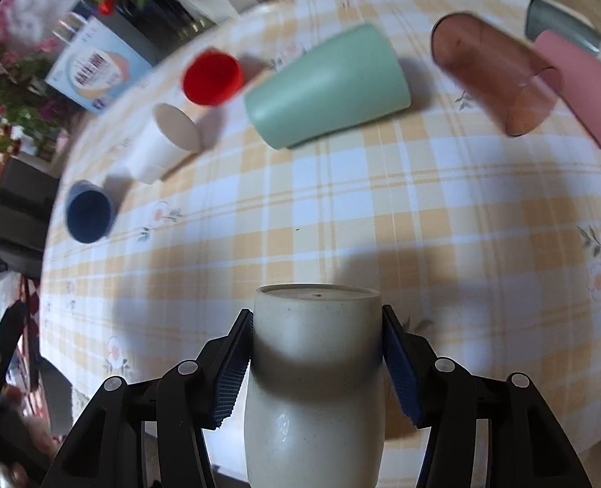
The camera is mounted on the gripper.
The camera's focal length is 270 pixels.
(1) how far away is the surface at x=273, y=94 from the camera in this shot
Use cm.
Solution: It's about 15.9 cm away.
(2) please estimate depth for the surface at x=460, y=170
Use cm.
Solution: Depth: 15.4 cm.
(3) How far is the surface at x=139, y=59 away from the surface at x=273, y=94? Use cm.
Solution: It's about 55.7 cm.
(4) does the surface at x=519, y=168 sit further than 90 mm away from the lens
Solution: yes
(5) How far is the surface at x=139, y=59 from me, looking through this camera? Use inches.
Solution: I'd say 16.9 in.
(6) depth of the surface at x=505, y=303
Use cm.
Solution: Depth: 12.4 cm.
